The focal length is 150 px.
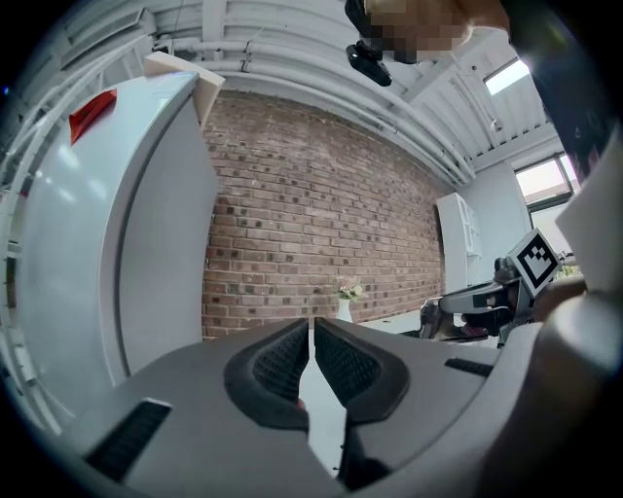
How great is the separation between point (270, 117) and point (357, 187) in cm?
91.8

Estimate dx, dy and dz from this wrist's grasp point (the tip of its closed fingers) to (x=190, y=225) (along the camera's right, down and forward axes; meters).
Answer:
(-0.443, -0.132, 0.334)

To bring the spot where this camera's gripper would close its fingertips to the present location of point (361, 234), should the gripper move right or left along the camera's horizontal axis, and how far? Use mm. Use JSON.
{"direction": "right", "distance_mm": 363}

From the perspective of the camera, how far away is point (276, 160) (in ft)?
2.955

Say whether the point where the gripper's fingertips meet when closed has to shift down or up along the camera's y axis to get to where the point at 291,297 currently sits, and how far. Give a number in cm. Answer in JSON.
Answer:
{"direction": "down", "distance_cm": 23.2}

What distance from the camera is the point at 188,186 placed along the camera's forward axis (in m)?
0.380

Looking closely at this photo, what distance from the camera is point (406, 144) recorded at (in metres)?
1.519

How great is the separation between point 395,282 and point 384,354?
1289 millimetres

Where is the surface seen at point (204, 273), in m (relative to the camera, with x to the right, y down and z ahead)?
(-0.555, 0.140, 0.670)

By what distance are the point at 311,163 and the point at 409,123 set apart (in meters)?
1.382

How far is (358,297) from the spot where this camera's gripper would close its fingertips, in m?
0.689

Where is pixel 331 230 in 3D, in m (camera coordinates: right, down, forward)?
(0.134, -0.113, 0.963)

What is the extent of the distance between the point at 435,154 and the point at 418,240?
1.484m

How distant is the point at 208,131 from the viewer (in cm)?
75.7

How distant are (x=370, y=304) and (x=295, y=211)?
0.839 meters

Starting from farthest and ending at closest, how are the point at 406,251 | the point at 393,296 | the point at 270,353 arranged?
the point at 406,251 → the point at 393,296 → the point at 270,353

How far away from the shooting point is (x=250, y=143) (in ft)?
2.797

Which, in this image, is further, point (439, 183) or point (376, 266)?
point (439, 183)

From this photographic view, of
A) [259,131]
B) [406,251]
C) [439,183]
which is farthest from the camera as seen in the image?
[439,183]

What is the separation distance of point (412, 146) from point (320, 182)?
1.669 meters

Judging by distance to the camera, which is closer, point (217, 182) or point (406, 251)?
point (217, 182)

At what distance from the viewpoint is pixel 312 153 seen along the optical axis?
1.014 metres

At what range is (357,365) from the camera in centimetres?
5.7

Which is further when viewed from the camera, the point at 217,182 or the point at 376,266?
the point at 376,266

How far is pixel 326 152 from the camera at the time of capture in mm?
1063

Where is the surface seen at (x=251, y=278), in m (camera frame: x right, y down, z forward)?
(-0.319, 0.170, 0.751)

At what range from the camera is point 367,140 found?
1.295 meters
